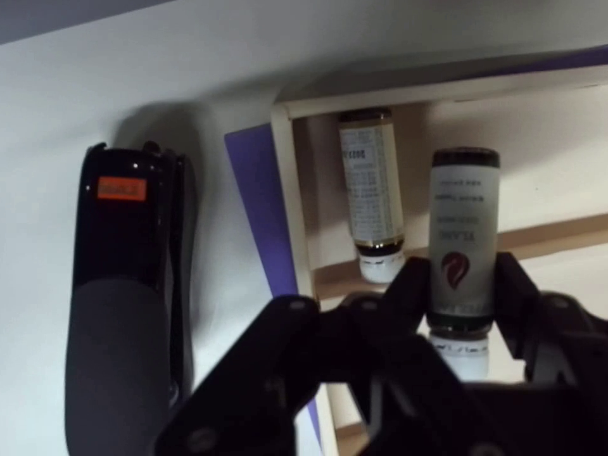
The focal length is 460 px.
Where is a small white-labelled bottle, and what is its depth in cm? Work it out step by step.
Position in the image: (367, 124)
Edge pixels: (364, 109), (383, 282)
Size in pixels = √((383 − 364)² + (282 − 109)²) = 174 px
Physical size ≈ 8.1 cm
Depth = focal length × physical size ÷ size in pixels = 460 × 8.1 ÷ 174 = 21.4 cm
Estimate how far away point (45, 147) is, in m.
0.196
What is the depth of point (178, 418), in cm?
8.4
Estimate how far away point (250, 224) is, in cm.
22.2
